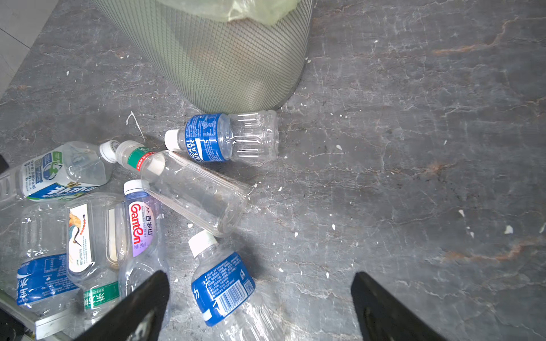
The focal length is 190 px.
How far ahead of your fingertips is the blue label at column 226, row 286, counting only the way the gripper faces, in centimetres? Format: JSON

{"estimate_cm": 6.9}

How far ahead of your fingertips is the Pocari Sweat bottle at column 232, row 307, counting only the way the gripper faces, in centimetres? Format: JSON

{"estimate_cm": 5.5}

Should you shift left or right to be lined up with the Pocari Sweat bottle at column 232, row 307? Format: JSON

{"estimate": "left"}

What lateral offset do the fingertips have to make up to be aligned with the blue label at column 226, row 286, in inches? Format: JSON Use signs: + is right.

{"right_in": -1.4}

